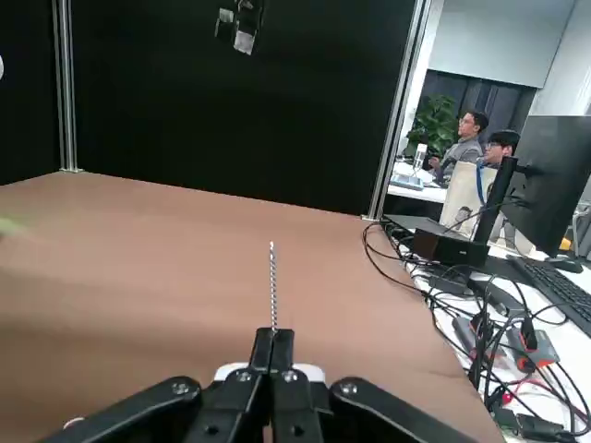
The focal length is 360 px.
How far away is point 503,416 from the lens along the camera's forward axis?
1.636 ft

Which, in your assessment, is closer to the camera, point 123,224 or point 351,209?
point 123,224

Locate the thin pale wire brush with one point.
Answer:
(273,286)

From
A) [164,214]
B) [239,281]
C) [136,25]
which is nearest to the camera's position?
[239,281]

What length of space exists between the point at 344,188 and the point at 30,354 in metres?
1.03

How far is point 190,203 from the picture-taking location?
3.872 feet

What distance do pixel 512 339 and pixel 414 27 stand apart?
963 mm

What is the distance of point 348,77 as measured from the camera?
3.905 ft

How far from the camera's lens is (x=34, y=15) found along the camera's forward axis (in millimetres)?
1099

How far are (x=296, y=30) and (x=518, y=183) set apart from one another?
829 millimetres

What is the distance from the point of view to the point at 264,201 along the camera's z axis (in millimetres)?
1341

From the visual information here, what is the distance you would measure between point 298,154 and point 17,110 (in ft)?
2.92

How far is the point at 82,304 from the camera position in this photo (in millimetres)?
589

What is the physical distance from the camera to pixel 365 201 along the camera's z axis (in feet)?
4.32

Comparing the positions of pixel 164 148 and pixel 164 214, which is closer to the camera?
pixel 164 214

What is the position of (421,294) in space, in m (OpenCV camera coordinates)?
(0.288, 0.166, 0.825)

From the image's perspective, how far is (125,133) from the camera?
1.29m

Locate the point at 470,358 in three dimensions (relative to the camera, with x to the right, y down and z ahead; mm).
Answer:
(299, 234, 612)
